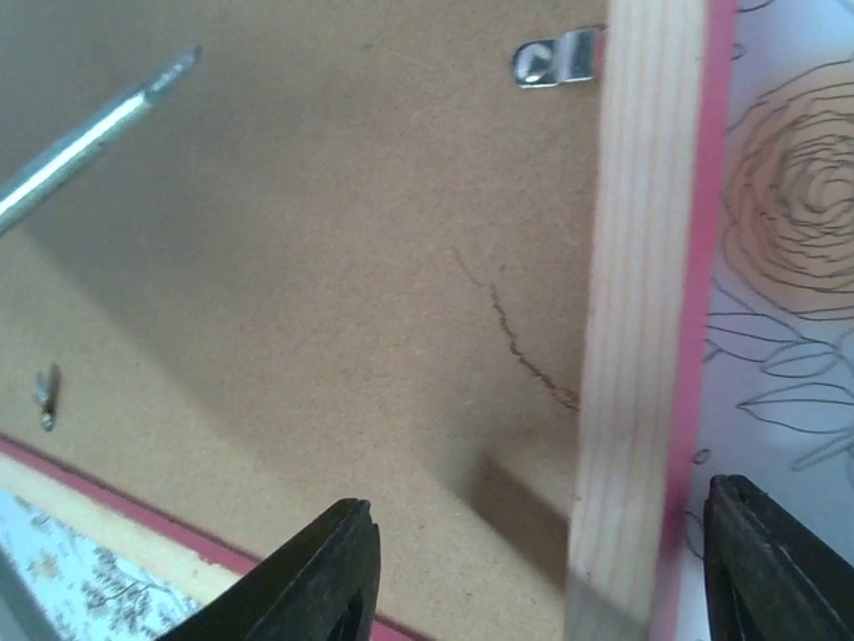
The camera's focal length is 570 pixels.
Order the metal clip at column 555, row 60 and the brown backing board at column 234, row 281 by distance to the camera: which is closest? the metal clip
